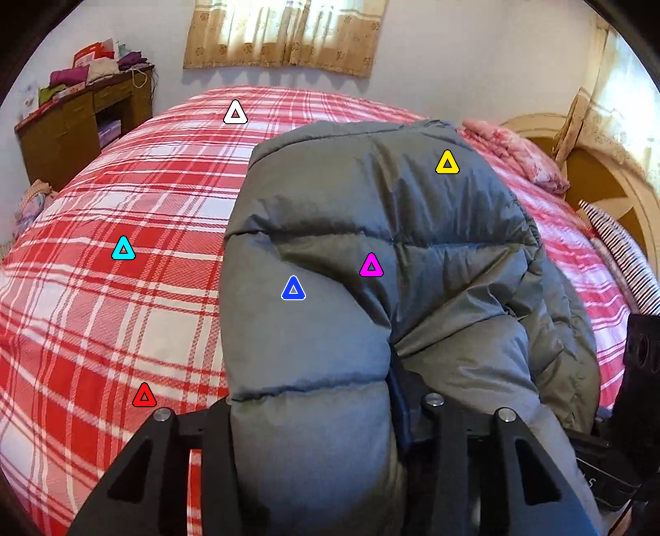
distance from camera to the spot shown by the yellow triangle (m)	0.115
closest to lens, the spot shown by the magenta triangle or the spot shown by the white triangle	spot shown by the magenta triangle
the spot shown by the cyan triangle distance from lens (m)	0.186
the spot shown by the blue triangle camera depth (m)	0.093
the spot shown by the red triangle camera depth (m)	0.120
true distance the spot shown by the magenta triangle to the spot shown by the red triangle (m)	0.161
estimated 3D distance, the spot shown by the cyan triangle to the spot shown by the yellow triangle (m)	0.278
